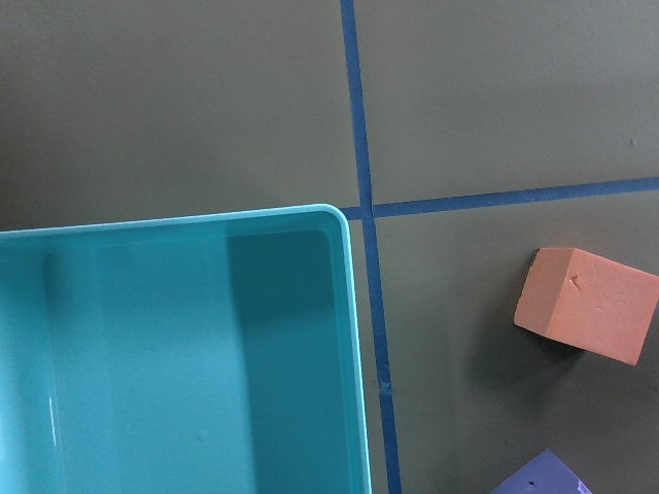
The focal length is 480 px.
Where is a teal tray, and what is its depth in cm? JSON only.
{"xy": [179, 352], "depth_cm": 36.4}
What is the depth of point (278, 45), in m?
0.363
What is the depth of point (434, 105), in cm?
36.4
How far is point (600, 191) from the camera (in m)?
0.366
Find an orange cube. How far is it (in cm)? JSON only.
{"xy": [584, 301], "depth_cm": 30.9}
